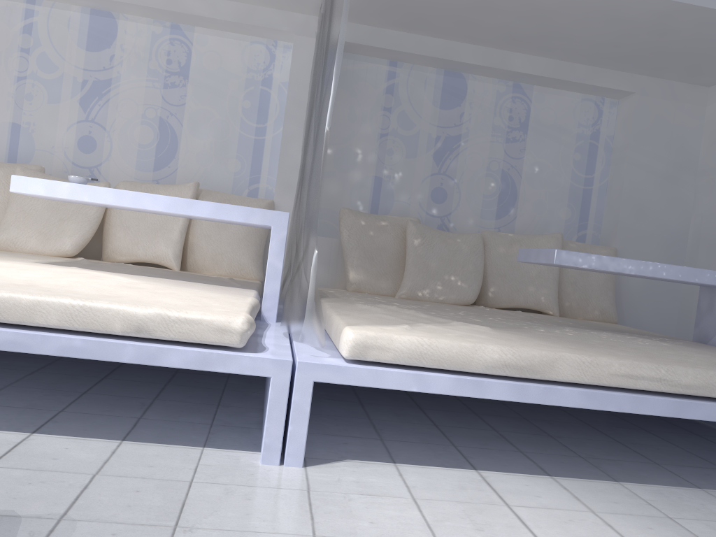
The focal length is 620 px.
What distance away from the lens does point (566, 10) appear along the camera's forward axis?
10.4 ft

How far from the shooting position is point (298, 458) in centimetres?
174

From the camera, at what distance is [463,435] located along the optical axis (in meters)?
2.30

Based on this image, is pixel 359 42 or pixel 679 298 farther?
pixel 679 298

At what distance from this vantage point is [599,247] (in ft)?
13.0

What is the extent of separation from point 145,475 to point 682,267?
7.75 ft

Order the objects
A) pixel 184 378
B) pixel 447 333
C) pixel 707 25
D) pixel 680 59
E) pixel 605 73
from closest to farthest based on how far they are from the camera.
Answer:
1. pixel 447 333
2. pixel 184 378
3. pixel 707 25
4. pixel 680 59
5. pixel 605 73

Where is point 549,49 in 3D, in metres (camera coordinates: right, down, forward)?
(1.16, -1.33, 3.76)

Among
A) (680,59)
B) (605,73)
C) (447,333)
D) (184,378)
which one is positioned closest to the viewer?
(447,333)

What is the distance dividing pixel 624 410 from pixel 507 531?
0.62 meters

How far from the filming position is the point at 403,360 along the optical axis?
178 cm

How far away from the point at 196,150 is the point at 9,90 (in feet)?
3.70

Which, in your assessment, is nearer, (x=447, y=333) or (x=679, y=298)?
(x=447, y=333)

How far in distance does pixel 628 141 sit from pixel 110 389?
3407 millimetres

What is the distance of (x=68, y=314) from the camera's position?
1653 mm

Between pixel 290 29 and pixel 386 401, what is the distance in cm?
229

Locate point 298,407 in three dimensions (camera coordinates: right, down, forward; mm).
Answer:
(-165, 388, 1732)

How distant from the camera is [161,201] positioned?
2441 mm

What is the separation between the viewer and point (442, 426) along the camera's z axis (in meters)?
2.39

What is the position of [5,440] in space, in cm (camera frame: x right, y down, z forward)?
(-94, 46, 166)

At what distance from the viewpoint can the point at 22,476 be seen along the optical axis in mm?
1443

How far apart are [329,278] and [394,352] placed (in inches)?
79.5

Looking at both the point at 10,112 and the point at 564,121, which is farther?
the point at 564,121
